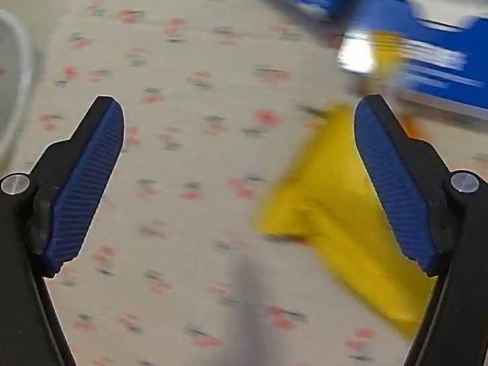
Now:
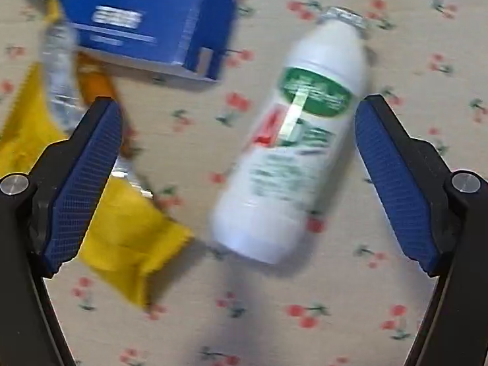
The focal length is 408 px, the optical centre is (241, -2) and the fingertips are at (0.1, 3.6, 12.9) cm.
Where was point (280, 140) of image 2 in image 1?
out of view
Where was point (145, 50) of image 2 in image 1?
[468, 94]
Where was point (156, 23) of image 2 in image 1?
[481, 66]
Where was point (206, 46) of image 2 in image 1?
out of view
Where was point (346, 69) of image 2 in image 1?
out of view
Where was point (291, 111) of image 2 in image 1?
out of view
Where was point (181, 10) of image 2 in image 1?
out of view
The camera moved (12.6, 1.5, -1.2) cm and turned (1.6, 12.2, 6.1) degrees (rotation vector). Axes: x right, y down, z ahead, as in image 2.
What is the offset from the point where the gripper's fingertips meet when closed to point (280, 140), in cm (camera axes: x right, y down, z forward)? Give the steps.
In image 1: out of view, so can't triangulate
Depth: about 15.2 cm
Right of the camera: about 1.5 cm
Down from the camera: about 5.5 cm
Offset = (right, down, depth) - fingertips = (1.5, 5.5, 15.2) - (0.1, 3.6, 12.9) = (1.4, 1.9, 2.3) cm
If I closed now, would that point be between the fingertips? no
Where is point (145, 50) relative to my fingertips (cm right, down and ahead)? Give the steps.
In image 1: (468, 94)
Lens distortion: too large to triangulate
Depth: about 20.2 cm
Right of the camera: about -4.9 cm
Down from the camera: about 2.7 cm
Offset = (right, down, depth) - fingertips = (-4.9, 2.7, 20.2) - (0.1, 3.6, 12.9) = (-5.0, -0.9, 7.3) cm
If I closed now, would that point be between the fingertips? no
